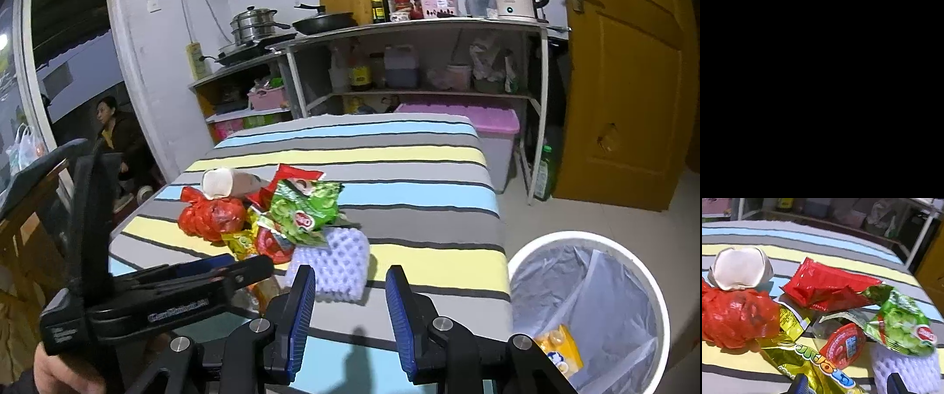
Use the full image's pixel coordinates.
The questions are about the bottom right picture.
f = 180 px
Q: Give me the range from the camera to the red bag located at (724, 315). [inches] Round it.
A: 5
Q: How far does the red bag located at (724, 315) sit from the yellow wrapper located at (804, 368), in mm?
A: 78
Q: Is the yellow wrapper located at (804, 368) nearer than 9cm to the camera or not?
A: nope
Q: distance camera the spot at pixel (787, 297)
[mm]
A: 177
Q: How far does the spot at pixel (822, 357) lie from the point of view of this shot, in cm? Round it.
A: 13
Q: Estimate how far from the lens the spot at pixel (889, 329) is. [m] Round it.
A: 0.12
